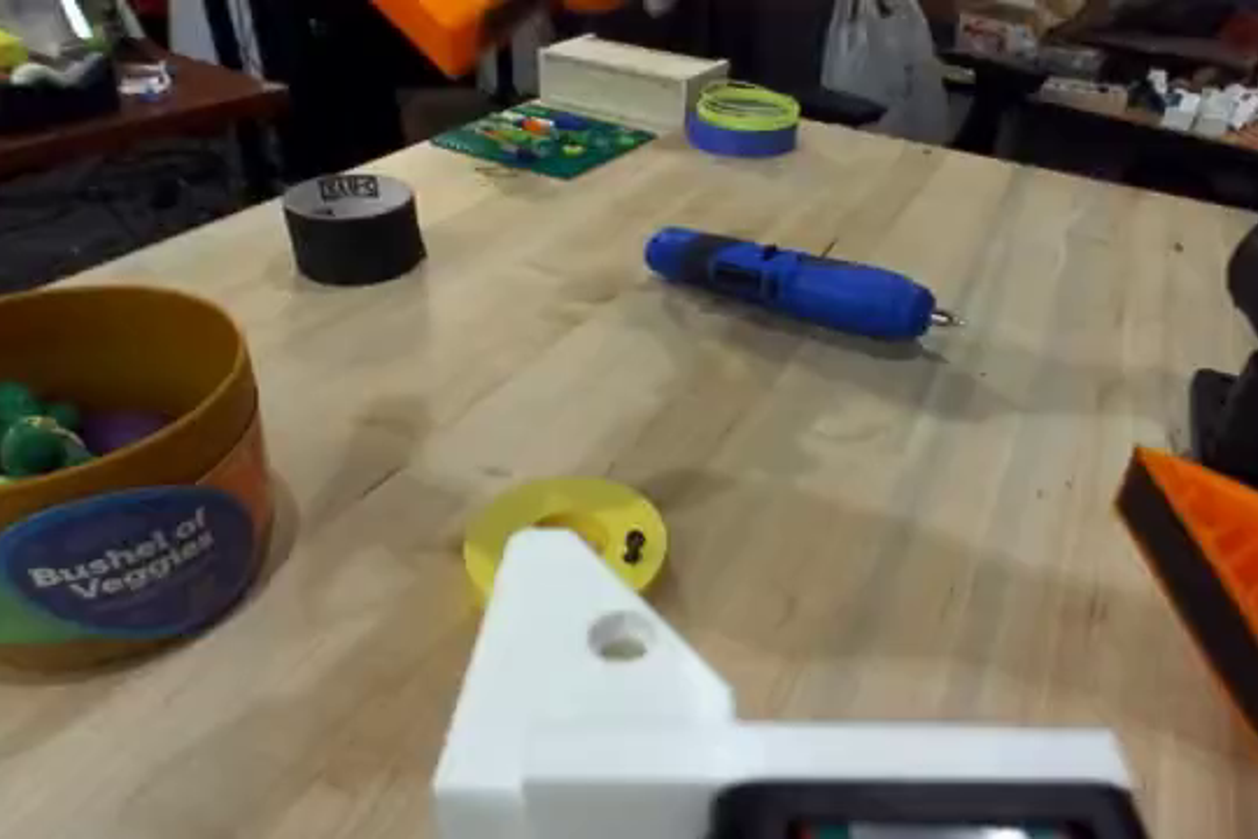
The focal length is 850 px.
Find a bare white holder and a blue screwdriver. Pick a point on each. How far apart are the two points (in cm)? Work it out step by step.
Bare white holder: pixel (602, 677), depth ≈ 12.3 cm
Blue screwdriver: pixel (793, 278), depth ≈ 56.4 cm
Difference in the image plane ≈ 14.8 cm
Depth difference = 56.4 - 12.3 = 44.1 cm
Straight-line distance = sqrt(difference in the image plane^2 + depth difference^2) = sqrt(14.8^2 + 44.1^2) = 46.5 cm
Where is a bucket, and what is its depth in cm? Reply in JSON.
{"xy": [119, 488], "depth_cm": 27.6}
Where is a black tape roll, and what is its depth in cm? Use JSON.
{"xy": [352, 229], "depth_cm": 56.1}
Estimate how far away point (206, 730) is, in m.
0.303
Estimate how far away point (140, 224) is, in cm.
258.1
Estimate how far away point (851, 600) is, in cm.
38.0
